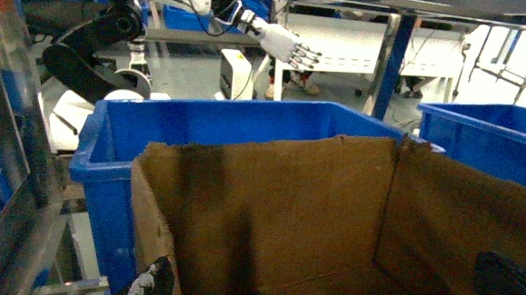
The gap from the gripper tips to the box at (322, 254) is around 15.0 in.
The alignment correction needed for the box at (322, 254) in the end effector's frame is 1.1 in to the right and 9.8 in down.
